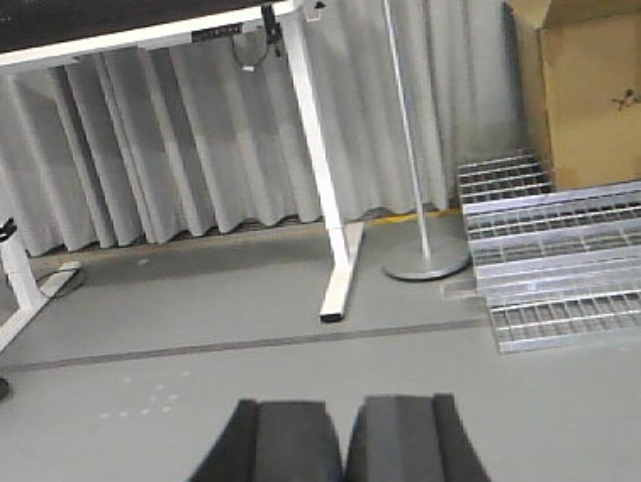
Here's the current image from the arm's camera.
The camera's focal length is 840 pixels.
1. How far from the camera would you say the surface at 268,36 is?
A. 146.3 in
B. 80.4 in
B. 80.4 in
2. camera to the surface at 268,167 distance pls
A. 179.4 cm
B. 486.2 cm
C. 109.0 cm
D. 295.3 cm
D. 295.3 cm
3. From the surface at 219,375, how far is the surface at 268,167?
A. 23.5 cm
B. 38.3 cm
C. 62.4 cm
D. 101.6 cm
D. 101.6 cm
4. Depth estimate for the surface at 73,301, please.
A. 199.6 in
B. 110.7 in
B. 110.7 in
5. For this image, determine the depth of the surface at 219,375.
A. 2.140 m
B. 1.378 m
A. 2.140 m
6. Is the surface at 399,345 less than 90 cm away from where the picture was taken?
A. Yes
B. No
B. No
